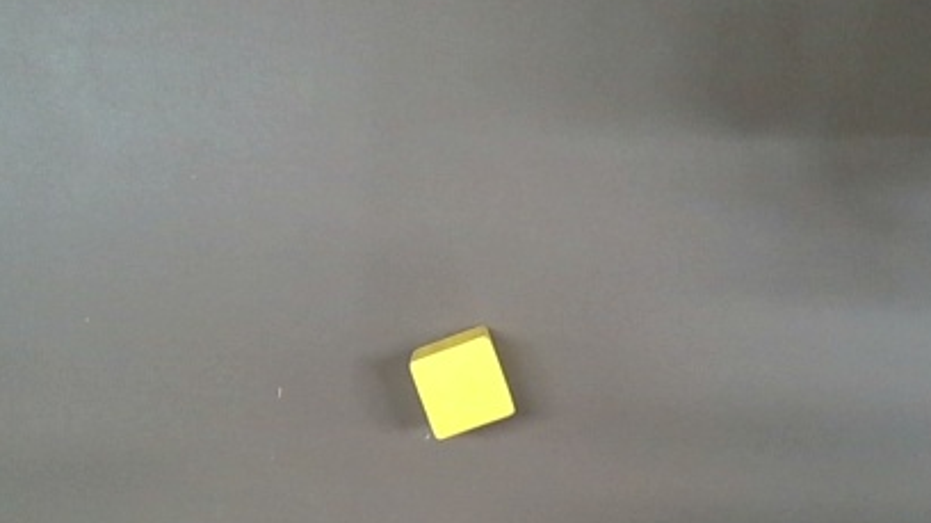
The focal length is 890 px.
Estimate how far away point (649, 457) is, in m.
0.56
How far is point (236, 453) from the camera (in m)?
0.57
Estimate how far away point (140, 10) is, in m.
0.53
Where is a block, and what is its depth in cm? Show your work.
Pixel: (459, 384)
Edge pixels: (417, 399), (505, 368)
Apparent size = sqrt((505 - 417)^2 + (399 - 368)^2) = 93 px
Real size: about 5.4 cm
Depth = focal length * real size / apparent size = 890 * 5.4 / 93 = 51.7 cm
